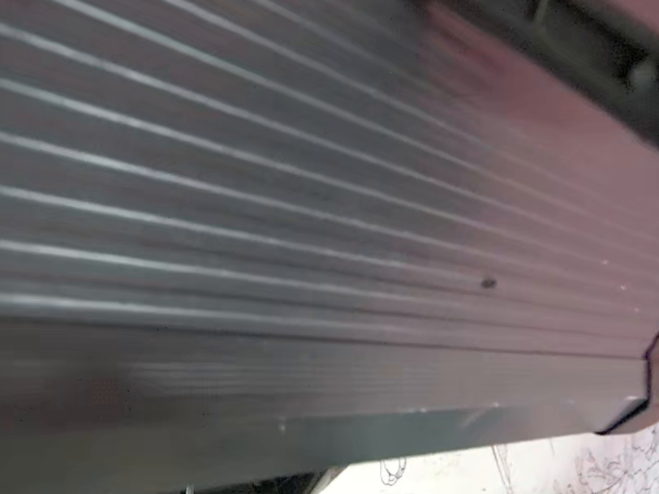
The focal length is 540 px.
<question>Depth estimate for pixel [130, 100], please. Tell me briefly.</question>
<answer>Around 6.1 cm.</answer>
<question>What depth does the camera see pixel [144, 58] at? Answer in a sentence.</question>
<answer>Its depth is about 6.2 cm.</answer>
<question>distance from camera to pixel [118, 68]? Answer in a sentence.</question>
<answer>It's about 6.0 cm away.</answer>
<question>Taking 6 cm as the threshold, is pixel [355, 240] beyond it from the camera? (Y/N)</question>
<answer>Y</answer>
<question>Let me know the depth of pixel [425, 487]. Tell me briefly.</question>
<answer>About 28.0 cm from the camera.</answer>
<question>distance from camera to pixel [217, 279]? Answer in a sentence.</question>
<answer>It's roughly 7.0 cm from the lens.</answer>
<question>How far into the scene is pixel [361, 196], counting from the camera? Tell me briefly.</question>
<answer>Maybe 9.0 cm.</answer>
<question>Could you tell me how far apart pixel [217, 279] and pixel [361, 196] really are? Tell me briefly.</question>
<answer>Approximately 3.0 cm.</answer>
